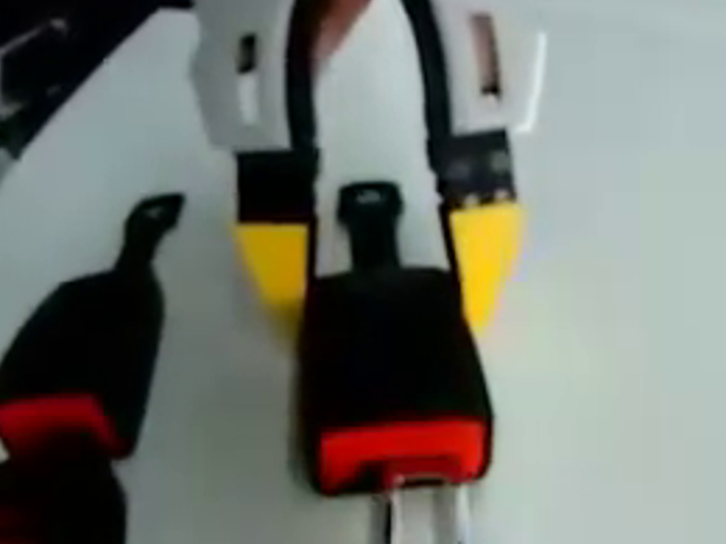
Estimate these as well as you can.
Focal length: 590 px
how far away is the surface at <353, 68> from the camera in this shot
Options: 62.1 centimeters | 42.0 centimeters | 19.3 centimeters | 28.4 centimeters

42.0 centimeters

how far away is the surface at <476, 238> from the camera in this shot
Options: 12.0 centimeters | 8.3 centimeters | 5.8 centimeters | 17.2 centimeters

17.2 centimeters

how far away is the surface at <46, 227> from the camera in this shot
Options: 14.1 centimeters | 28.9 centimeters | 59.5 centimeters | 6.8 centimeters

28.9 centimeters

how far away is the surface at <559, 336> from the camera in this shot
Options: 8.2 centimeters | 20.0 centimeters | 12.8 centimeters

20.0 centimeters

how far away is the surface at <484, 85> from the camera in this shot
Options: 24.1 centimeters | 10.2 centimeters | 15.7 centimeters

15.7 centimeters

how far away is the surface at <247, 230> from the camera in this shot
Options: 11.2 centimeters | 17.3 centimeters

17.3 centimeters

